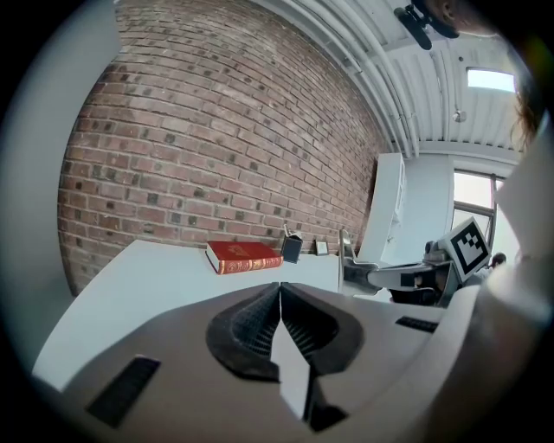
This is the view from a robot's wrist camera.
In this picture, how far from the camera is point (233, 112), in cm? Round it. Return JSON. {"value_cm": 45}
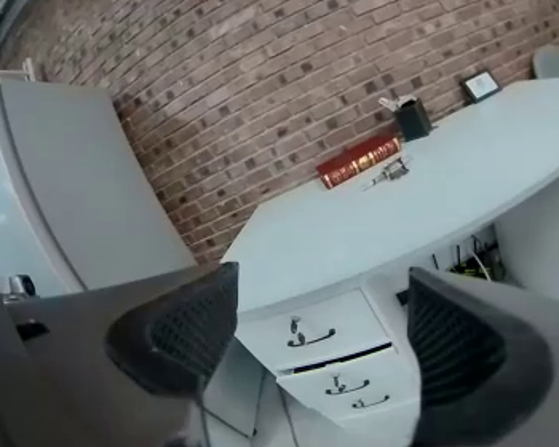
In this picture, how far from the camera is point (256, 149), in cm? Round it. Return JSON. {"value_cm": 91}
